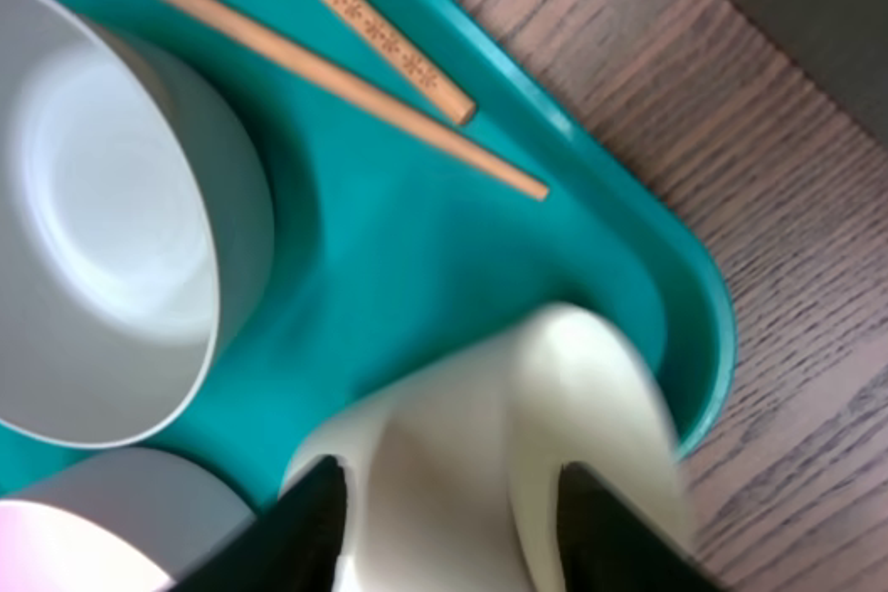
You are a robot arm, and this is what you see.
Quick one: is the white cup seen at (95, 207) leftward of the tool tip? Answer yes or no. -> Yes
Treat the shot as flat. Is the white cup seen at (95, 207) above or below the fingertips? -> Above
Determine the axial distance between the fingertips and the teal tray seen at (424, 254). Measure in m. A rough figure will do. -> 0.08 m
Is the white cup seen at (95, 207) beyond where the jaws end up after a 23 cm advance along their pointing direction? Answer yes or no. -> No
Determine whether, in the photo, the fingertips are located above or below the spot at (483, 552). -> Above
